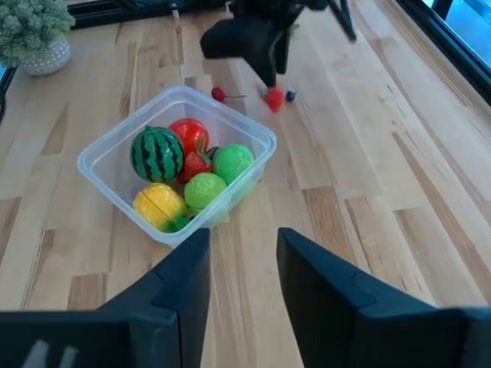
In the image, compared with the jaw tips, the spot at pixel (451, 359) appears lower.
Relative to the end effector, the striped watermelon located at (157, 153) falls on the left.
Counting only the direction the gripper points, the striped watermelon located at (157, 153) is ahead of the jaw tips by 26.4 centimeters.
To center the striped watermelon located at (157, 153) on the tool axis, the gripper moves 7.9 centimeters to the left and 4.4 centimeters down.
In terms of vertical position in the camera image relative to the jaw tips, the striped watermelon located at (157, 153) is further up.
